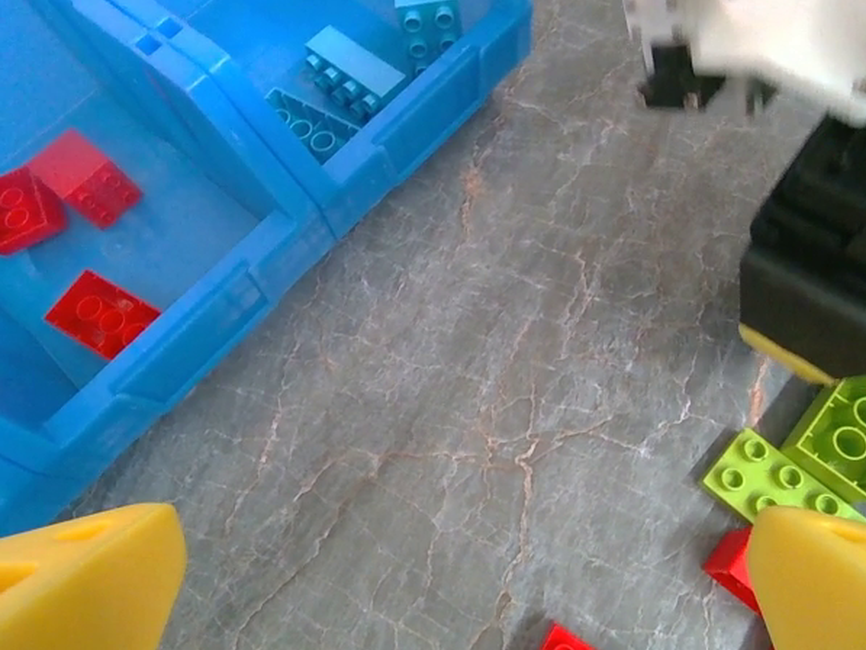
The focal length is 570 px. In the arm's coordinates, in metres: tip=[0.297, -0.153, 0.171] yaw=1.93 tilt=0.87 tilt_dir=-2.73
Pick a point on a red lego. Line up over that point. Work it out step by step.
Red lego: at (105, 318)
Spot straight below the gripper: (494, 557)
Offset right in the image ~ -0.184 m
Offset up in the image ~ 0.107 m
Image right, in the arm's axes = (cos(yaw), sin(yaw)) = (cos(1.93), sin(1.93)) = (-0.352, 0.936)
Image up, in the arm's axes = (-sin(yaw), cos(yaw)) = (-0.936, -0.352)
Move = offset right * image right + offset up * image up = -0.184 * (-0.352, 0.936) + 0.107 * (-0.936, -0.352) = (-0.035, -0.210) m
Target = tip + move = (0.297, -0.153) + (-0.035, -0.210) = (0.262, -0.363) m
Length of the move = sqrt((-0.035)**2 + (-0.210)**2) = 0.213 m
Lined up to begin with (within 0.02 m)? 0.213 >= 0.02, so no
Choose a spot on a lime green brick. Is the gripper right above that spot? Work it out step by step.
Lime green brick: at (859, 427)
Spot straight below the gripper: (494, 557)
Offset right in the image ~ 0.149 m
Offset up in the image ~ 0.045 m
Image right, in the arm's axes = (cos(yaw), sin(yaw)) = (cos(1.93), sin(1.93)) = (-0.352, 0.936)
Image up, in the arm's axes = (-sin(yaw), cos(yaw)) = (-0.936, -0.352)
Move = offset right * image right + offset up * image up = 0.149 * (-0.352, 0.936) + 0.045 * (-0.936, -0.352) = (-0.095, 0.124) m
Target = tip + move = (0.297, -0.153) + (-0.095, 0.124) = (0.202, -0.029) m
Length of the move = sqrt((-0.095)**2 + 0.124**2) = 0.156 m
Lined up (within 0.02 m)? 0.156 >= 0.02, so no
